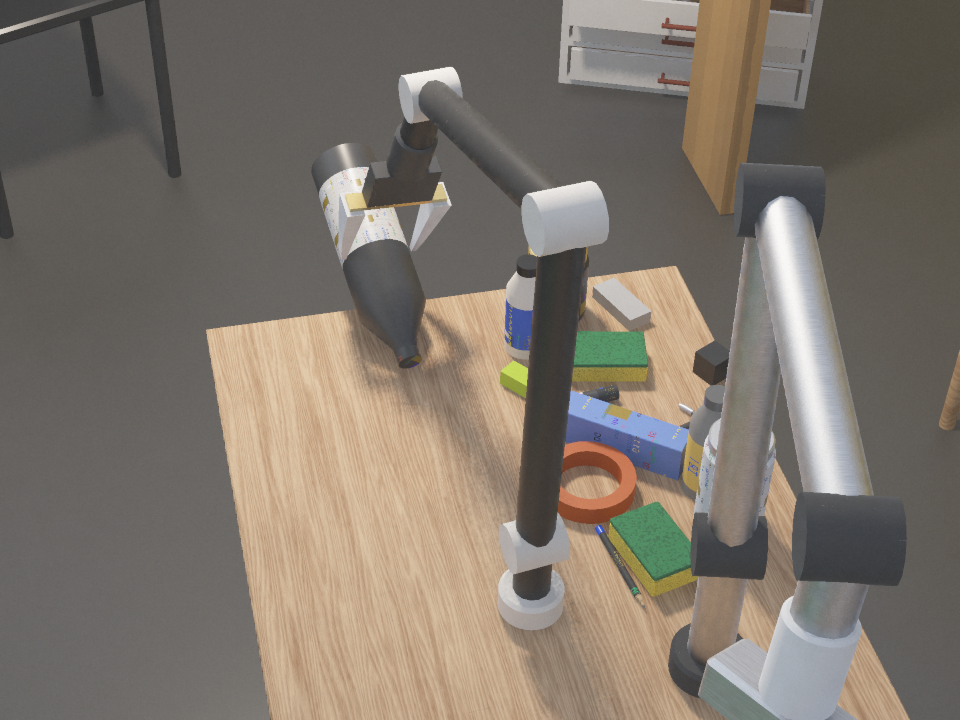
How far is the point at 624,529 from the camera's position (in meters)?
1.791

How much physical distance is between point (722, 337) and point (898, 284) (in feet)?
1.333

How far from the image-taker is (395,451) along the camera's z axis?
6.304ft

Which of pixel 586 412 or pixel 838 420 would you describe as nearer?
pixel 838 420

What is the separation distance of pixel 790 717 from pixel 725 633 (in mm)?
449

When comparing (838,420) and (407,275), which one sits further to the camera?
(407,275)

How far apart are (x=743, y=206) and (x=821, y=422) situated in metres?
0.237

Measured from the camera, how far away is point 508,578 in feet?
5.687

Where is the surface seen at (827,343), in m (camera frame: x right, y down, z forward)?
(0.259, -0.012, 1.213)

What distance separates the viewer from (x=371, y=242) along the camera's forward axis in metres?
2.043

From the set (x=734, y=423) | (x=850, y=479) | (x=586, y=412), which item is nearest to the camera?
(x=850, y=479)

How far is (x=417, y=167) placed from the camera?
1.889 meters

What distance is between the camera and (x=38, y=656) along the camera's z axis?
2527 mm

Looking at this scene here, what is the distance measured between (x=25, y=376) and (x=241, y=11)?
135.4cm

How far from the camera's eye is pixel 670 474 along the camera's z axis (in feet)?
6.205

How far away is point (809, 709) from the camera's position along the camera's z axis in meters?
1.161

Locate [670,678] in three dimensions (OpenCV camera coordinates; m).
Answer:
(0.197, 0.329, 1.683)
